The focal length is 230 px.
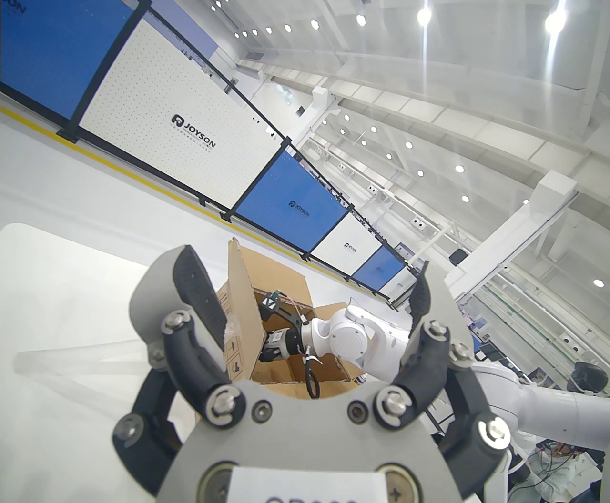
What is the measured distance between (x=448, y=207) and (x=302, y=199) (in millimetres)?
8653

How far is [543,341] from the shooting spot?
8.301 m

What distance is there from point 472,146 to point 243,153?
9189 mm

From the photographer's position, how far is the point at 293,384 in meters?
0.411

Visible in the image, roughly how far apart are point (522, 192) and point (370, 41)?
25.721 feet

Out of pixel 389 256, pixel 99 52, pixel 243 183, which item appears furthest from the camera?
pixel 389 256

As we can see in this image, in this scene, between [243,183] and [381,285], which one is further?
[381,285]

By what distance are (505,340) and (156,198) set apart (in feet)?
40.621

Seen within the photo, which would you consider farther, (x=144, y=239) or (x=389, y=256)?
(x=389, y=256)

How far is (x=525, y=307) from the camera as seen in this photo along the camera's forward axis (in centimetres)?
878.6

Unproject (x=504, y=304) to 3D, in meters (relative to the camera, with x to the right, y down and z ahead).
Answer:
(8.143, 2.219, 9.237)

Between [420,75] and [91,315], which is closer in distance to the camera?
[91,315]

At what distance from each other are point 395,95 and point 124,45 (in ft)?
34.844

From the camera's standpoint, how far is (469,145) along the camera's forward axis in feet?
26.701

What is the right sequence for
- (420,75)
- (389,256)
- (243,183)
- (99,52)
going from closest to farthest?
1. (99,52)
2. (243,183)
3. (389,256)
4. (420,75)

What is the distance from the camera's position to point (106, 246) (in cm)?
128.3

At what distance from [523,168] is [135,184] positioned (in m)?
10.251

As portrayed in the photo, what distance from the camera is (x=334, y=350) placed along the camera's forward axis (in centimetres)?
44.1

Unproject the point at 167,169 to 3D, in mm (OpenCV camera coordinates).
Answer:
(-1398, -801, 2165)

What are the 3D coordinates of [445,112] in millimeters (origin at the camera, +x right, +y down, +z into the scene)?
(5081, -5291, 8348)

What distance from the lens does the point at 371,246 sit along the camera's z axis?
4534mm

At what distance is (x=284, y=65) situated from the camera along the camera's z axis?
33.023 feet

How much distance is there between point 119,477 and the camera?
272mm
